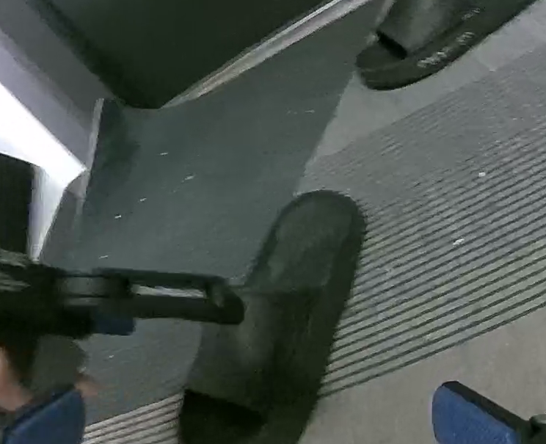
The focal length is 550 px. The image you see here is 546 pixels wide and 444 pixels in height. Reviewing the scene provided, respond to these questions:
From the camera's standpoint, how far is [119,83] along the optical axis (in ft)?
3.492

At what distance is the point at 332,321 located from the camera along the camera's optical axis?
47.7 cm

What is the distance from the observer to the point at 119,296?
0.254m

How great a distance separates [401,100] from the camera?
2.170ft

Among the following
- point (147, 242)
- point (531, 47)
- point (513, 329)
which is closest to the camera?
point (513, 329)

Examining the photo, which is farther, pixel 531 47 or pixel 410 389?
pixel 531 47

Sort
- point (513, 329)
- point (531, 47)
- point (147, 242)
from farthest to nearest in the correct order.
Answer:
point (147, 242) → point (531, 47) → point (513, 329)

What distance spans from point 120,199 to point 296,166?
16.52 inches

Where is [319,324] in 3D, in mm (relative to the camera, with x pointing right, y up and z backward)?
(41, -89, -471)

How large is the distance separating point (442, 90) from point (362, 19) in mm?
338

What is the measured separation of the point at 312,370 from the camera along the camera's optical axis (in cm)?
44.6

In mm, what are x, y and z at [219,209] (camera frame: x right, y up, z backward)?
(-73, 17, -738)

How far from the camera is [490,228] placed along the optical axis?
1.465 ft

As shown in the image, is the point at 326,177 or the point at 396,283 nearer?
the point at 396,283

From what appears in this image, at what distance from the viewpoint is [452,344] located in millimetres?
392

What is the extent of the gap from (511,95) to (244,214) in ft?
1.162

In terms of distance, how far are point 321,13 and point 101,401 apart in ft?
2.463

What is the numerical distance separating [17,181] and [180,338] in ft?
1.267

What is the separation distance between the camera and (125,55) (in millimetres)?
1028

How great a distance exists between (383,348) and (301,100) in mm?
481

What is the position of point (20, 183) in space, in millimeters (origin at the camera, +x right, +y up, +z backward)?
(-123, 21, -247)

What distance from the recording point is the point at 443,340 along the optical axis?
40.0 centimetres

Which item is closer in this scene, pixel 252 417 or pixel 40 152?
pixel 252 417
